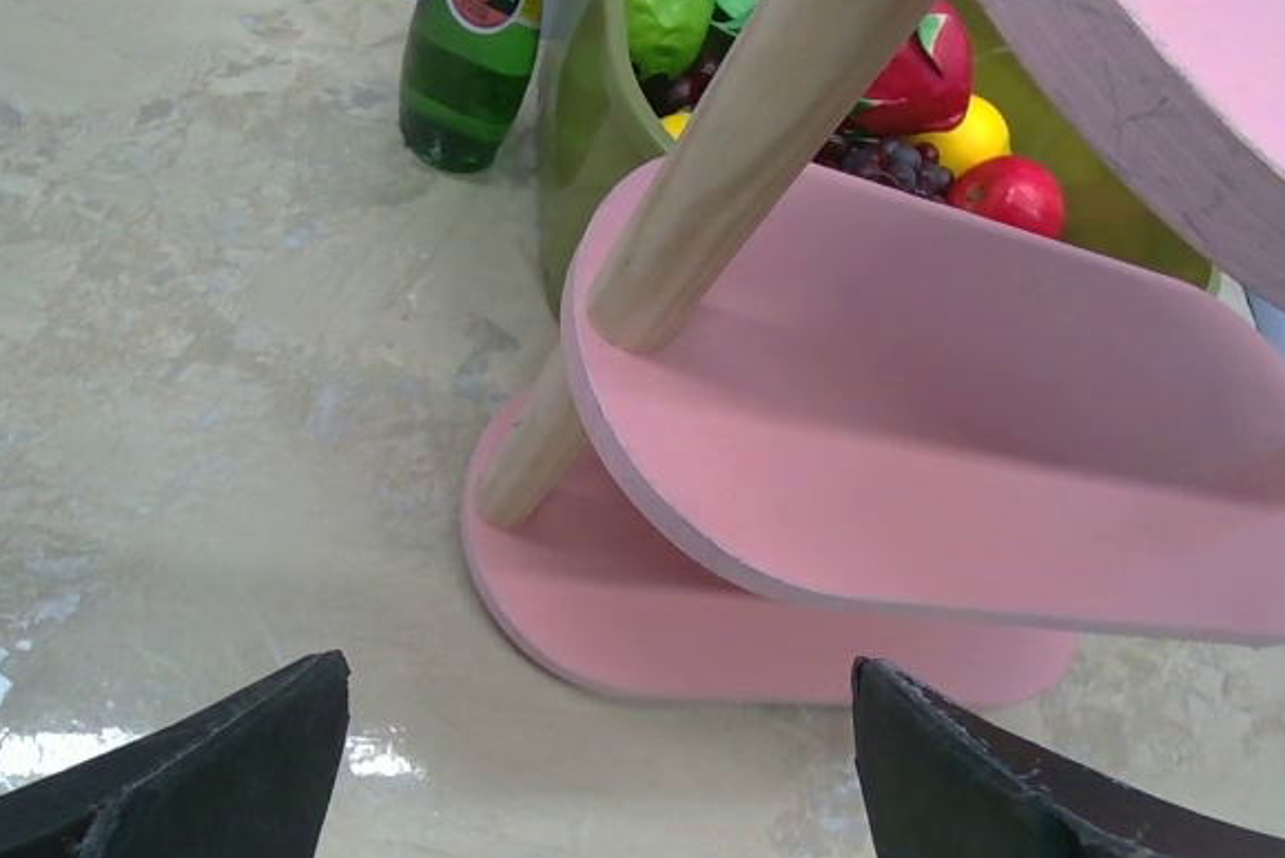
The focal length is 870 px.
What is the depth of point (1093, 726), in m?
0.556
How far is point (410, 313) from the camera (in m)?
0.466
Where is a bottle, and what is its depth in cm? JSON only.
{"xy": [468, 58], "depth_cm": 44.3}
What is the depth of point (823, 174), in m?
0.336
